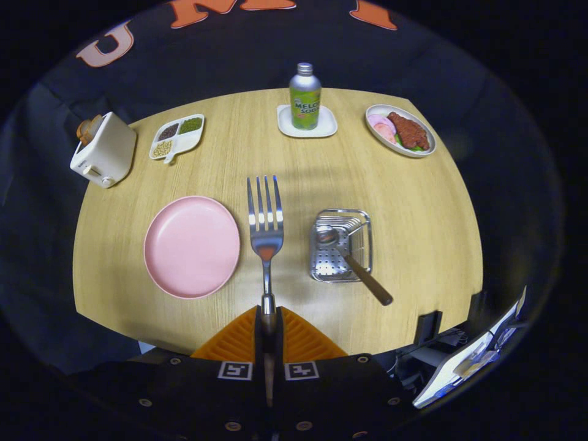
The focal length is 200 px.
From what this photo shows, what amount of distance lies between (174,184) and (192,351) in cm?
42.3

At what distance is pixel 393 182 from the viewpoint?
0.381 m

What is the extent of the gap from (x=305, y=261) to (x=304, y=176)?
0.187 metres

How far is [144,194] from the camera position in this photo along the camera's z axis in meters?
0.391

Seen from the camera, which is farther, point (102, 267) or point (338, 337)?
point (102, 267)

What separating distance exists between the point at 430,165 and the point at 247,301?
538mm

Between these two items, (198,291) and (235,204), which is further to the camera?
(235,204)

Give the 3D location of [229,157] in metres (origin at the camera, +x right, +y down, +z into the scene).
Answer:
(-0.140, -0.164, 0.411)

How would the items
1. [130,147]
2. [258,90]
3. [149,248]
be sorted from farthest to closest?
[258,90]
[130,147]
[149,248]

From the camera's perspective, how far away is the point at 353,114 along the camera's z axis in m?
0.453

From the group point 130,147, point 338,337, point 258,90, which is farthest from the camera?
point 258,90

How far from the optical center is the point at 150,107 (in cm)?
52.5

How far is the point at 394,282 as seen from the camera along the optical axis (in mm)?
318

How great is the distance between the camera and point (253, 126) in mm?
441

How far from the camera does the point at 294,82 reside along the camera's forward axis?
0.294m

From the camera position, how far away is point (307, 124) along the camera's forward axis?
0.407m

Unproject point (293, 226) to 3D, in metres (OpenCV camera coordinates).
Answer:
(0.000, 0.012, 0.356)

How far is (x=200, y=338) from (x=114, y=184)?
536 millimetres

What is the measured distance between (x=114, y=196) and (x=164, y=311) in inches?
15.55

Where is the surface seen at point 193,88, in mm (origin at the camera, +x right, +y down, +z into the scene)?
(-325, -538, 483)

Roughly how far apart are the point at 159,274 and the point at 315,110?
0.502 metres

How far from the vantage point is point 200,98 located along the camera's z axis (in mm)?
540
